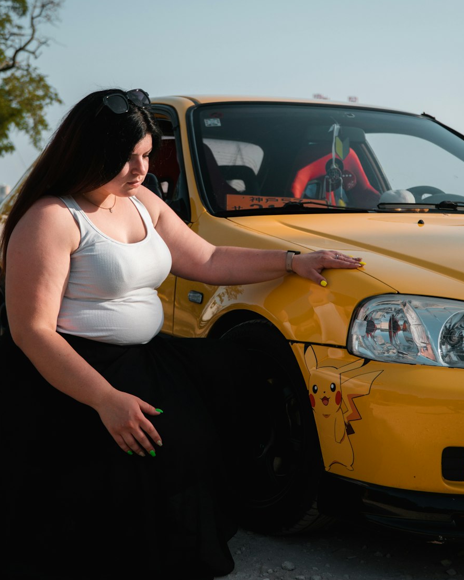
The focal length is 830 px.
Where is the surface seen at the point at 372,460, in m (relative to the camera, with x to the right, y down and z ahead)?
(0.39, 0.47, 2.30)

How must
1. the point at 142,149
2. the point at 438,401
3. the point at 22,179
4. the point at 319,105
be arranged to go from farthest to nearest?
the point at 22,179 > the point at 319,105 > the point at 142,149 > the point at 438,401

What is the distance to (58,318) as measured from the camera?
2598 millimetres

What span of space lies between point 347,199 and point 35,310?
1560 millimetres

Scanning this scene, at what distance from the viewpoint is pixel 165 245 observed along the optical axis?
290cm

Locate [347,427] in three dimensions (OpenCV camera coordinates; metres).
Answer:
(0.33, 0.39, 2.35)

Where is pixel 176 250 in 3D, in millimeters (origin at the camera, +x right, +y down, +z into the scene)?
(-208, -146, 3072)

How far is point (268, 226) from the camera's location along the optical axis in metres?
3.13

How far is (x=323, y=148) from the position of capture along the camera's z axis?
369 centimetres

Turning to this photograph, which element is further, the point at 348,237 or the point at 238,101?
the point at 238,101

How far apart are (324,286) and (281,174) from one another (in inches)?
46.2

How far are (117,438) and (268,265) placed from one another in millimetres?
776

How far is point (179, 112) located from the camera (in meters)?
3.71

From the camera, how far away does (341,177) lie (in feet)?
11.9

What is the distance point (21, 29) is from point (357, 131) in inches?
878

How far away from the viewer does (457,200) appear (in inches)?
143

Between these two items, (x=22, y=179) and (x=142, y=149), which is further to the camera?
(x=22, y=179)

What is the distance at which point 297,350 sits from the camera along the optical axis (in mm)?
2550

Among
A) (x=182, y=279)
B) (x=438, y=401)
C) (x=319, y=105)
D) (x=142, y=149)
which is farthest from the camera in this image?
(x=319, y=105)

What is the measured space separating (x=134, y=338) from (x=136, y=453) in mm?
395

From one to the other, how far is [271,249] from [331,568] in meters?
1.05

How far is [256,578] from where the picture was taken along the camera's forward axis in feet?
8.35
